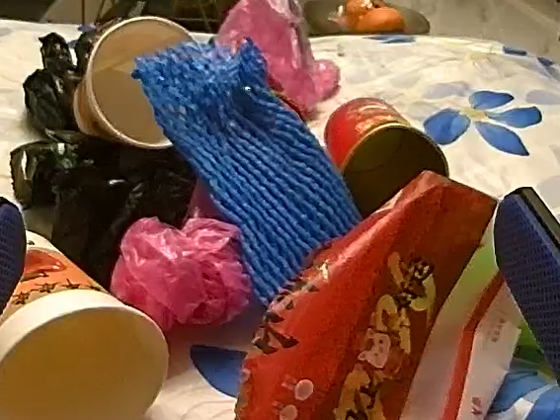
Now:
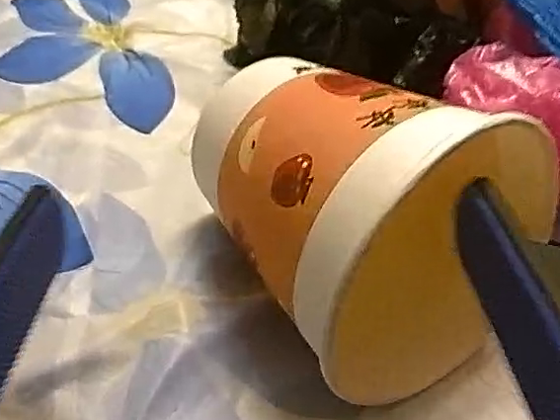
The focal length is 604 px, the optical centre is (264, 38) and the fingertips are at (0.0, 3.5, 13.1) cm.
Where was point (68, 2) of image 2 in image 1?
out of view
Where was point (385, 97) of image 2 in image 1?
[36, 278]
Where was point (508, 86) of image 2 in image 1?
[155, 252]
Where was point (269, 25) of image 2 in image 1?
[30, 180]
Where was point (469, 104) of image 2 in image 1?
[113, 271]
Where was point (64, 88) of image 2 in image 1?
out of view
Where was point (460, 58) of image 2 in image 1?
[133, 226]
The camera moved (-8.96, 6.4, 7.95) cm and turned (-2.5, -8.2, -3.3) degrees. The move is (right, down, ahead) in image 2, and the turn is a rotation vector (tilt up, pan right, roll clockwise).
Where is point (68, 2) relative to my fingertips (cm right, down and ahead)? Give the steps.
In image 1: out of view, so can't triangulate
Depth ≈ 28.6 cm
Right of the camera ≈ -9.6 cm
Down from the camera ≈ -1.8 cm
Offset = (right, down, depth) − fingertips = (-9.6, -1.8, 28.6) − (0.0, 3.5, 13.1) = (-9.6, -5.3, 15.5) cm
Between the fingers? no
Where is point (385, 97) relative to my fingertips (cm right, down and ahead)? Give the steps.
In image 1: (36, 278)
Lens distortion: too large to triangulate
Depth ≈ 13.8 cm
Right of the camera = (x − centre x) × depth ÷ focal length = (385 − 264) × 13.8 ÷ 604 = 2.8 cm
Down from the camera = (y − centre y) × depth ÷ focal length = (97 − 38) × 13.8 ÷ 604 = 1.3 cm
Offset = (right, down, depth) − fingertips = (2.8, 1.3, 13.8) − (0.0, 3.5, 13.1) = (2.8, -2.2, 0.7) cm
Between the fingers? no
